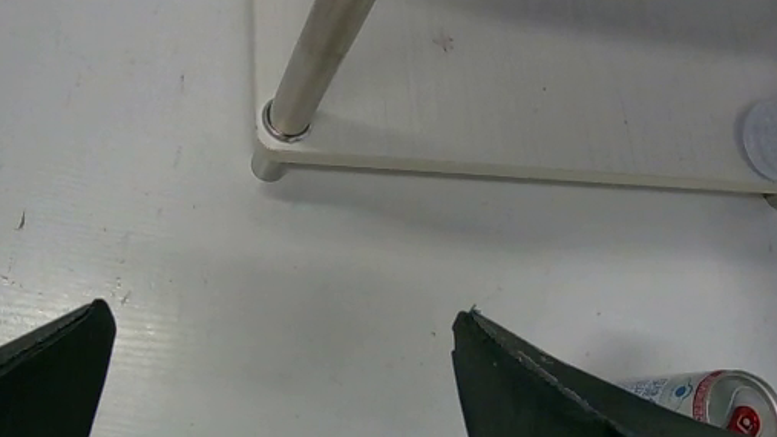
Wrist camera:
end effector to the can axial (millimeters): 55
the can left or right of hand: right
